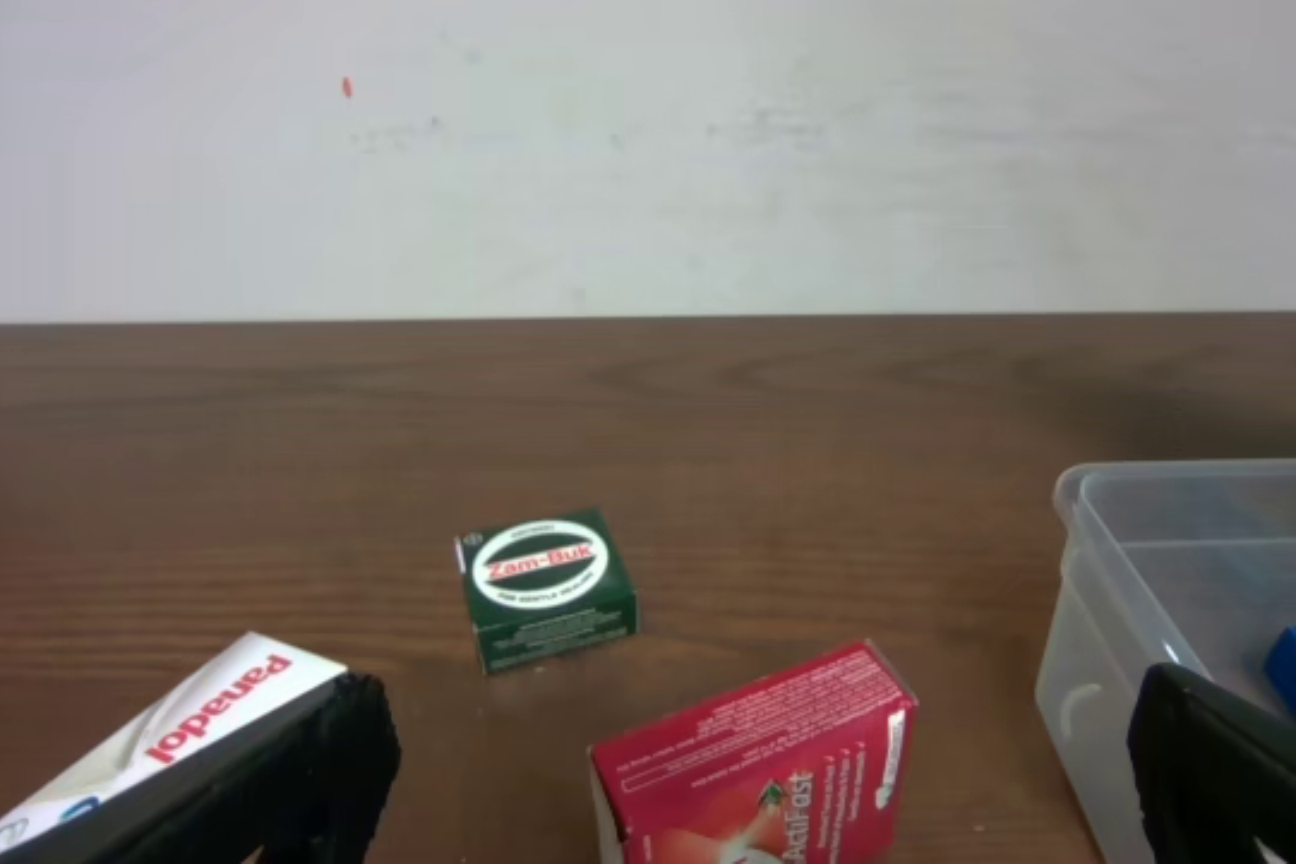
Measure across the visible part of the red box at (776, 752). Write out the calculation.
Physical size ≈ 8.8 cm
Edge pixels: (591, 752), (906, 752)
Apparent size = 906 − 591 = 315 px
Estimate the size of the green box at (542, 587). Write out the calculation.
Physical size ≈ 6.2 cm
Edge pixels: (470, 605), (624, 568)
Apparent size = √((624 − 470)² + (605 − 568)²) = 158 px
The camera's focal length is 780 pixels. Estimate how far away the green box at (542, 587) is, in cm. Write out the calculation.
Distance from the camera = focal length × physical size ÷ apparent size = 780 × 6.2 ÷ 158 = 30.6 cm
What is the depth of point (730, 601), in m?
0.347
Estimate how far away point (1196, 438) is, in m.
0.479
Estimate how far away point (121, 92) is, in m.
0.507
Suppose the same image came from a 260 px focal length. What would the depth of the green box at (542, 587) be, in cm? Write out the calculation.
Distance from the camera = focal length × physical size ÷ apparent size = 260 × 6.2 ÷ 158 = 10.2 cm
